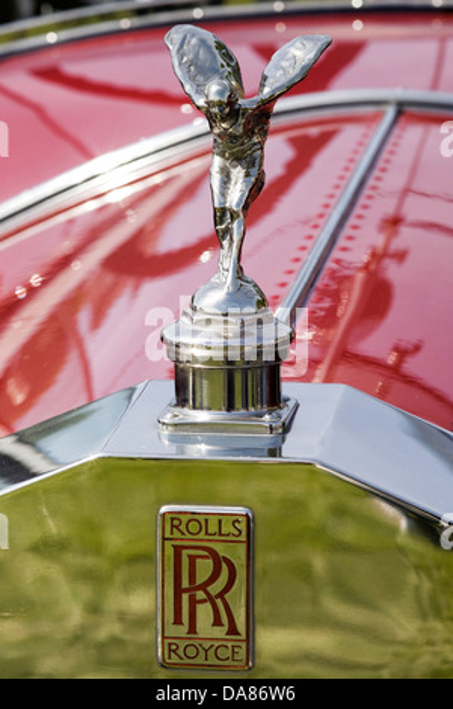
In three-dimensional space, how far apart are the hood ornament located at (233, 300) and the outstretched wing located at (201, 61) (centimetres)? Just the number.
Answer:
9.9
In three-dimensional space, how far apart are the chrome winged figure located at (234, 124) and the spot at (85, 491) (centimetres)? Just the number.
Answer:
16.4
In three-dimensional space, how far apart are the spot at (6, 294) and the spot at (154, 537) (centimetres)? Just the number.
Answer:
25.6
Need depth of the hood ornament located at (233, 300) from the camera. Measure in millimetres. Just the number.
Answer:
861
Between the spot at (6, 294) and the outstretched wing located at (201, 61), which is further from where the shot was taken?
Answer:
spot at (6, 294)
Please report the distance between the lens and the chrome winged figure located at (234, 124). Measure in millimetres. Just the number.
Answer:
850
